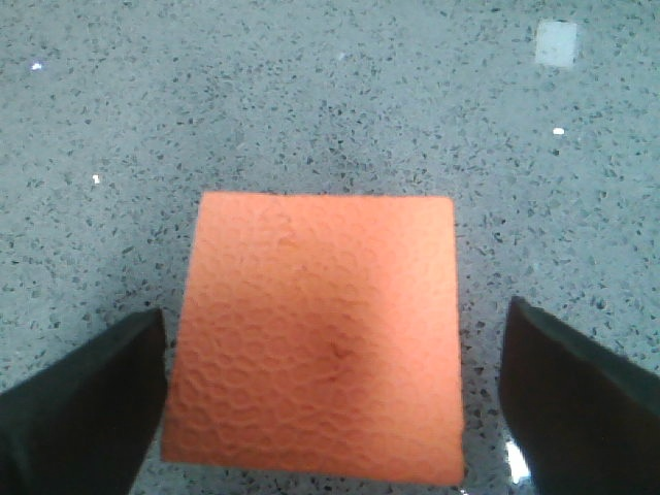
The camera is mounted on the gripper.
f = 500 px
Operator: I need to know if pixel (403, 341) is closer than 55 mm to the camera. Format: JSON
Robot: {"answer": false}
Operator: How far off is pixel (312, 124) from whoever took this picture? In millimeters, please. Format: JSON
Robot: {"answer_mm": 196}
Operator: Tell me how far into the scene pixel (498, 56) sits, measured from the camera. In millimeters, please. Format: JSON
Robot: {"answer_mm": 200}
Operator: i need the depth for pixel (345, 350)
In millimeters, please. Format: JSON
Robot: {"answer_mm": 105}
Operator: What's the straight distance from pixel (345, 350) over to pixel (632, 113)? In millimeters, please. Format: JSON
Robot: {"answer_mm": 151}
